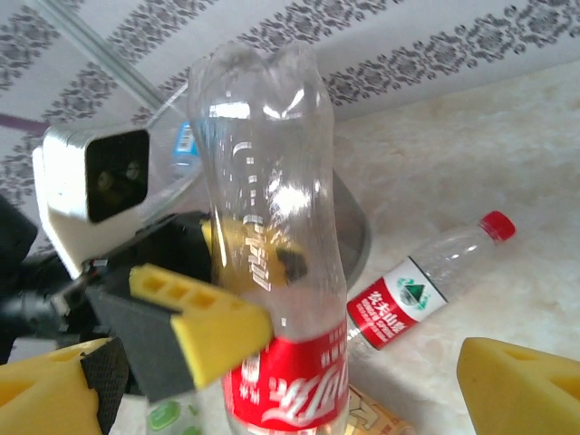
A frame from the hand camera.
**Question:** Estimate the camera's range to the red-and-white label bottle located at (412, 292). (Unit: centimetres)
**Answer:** Somewhere near 36.5 centimetres.

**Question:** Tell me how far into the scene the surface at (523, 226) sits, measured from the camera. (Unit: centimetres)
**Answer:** Maybe 38.8 centimetres.

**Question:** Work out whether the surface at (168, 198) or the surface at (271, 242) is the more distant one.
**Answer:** The surface at (168, 198), it's more distant.

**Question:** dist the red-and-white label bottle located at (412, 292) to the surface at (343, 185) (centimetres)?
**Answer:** That's roughly 17.9 centimetres.

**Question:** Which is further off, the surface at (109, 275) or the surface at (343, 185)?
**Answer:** The surface at (343, 185) is further away.

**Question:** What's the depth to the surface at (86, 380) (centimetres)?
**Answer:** 7.7 centimetres from the camera.

